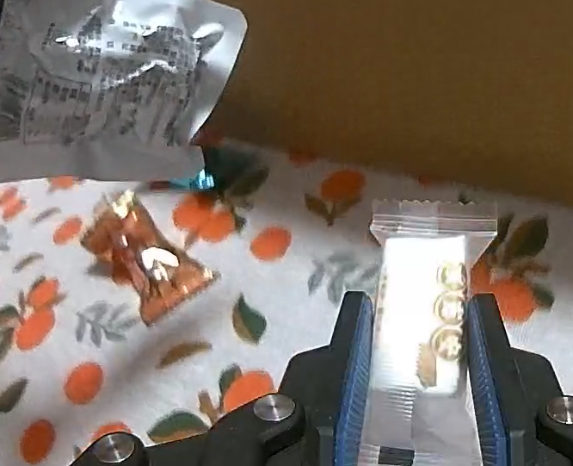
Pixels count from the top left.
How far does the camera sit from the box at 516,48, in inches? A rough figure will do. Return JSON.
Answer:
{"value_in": 6}
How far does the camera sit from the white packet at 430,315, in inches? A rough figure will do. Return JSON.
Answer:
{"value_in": 5}
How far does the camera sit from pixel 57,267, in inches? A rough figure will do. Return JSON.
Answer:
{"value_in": 11}
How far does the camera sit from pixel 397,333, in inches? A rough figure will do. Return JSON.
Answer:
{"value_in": 5}
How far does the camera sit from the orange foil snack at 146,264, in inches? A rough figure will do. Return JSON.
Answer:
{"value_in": 9}
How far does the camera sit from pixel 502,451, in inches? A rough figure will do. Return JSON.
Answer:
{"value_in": 3}
